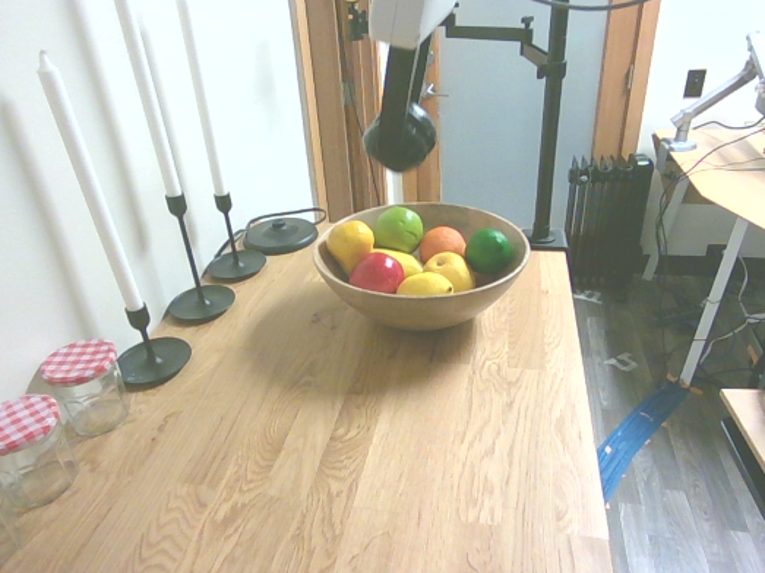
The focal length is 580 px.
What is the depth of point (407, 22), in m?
0.363
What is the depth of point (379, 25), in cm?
36.8
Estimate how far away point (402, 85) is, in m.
0.441
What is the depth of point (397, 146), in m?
0.479
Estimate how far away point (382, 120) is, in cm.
46.6
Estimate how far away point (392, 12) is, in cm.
36.2
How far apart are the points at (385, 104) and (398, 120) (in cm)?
1.7
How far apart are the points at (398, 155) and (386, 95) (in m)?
0.053
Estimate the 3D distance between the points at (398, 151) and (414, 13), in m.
0.135
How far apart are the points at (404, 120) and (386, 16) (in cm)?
10.6
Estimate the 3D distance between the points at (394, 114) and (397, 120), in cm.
0.5
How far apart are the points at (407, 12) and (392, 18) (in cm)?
1.0
